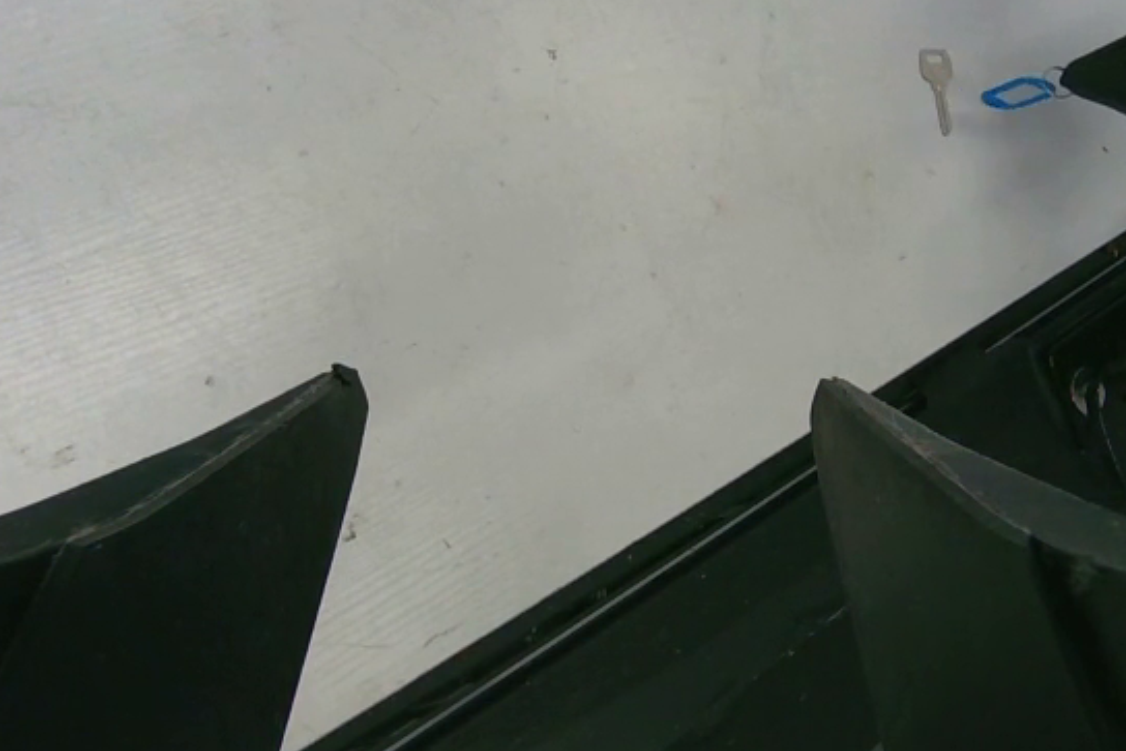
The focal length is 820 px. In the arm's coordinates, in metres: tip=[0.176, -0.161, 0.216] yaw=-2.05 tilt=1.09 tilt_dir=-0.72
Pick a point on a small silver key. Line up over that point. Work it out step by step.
Small silver key: at (934, 61)
Where the gripper would land: (393, 407)
Error right in the image ≈ 0.303 m
Error up in the image ≈ 0.210 m
Image right, in the arm's axes = (cos(yaw), sin(yaw)) = (cos(-2.05), sin(-2.05)) = (-0.461, -0.887)
Image up, in the arm's axes = (-sin(yaw), cos(yaw)) = (0.887, -0.461)
Move = error right × image right + error up × image up = 0.303 × (-0.461, -0.887) + 0.210 × (0.887, -0.461) = (0.047, -0.366) m
Target = tip + move = (0.176, -0.161) + (0.047, -0.366) = (0.223, -0.527) m
Distance to move = √(0.047² + (-0.366)²) = 0.369 m
Lined up before moving (within 0.02 m)? 0.369 ≥ 0.02, so no
